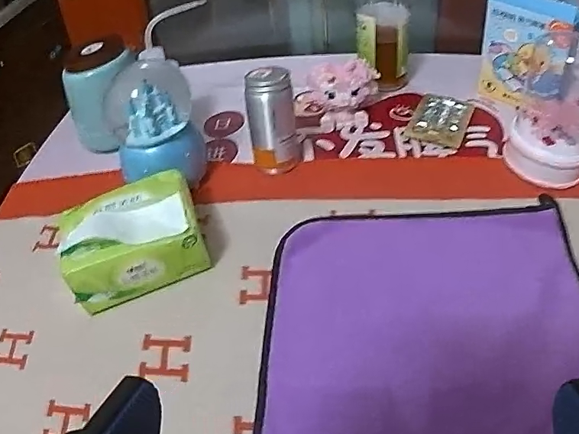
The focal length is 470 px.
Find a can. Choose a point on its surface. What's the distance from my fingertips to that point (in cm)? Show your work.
Where the fingertips would meet: at (350, 371), depth ≈ 13.1 cm
Can: at (267, 88), depth ≈ 45.8 cm
Ahead = object depth - fingertip depth = 45.8 - 13.1 = 32.7 cm
Right of the fingertips ≈ -8.5 cm
Down from the fingertips ≈ -19.8 cm
Distance = √(ahead² + right² + down²) = √(32.7² + (-8.5)² + (-19.8)²) = 39.2 cm
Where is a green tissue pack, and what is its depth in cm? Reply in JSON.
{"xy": [127, 243], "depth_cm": 37.0}
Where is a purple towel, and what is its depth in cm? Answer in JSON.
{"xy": [424, 343], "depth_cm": 37.4}
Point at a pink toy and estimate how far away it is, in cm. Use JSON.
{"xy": [339, 88], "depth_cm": 54.6}
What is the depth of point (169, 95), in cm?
45.2
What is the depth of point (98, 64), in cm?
48.6
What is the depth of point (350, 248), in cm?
44.0
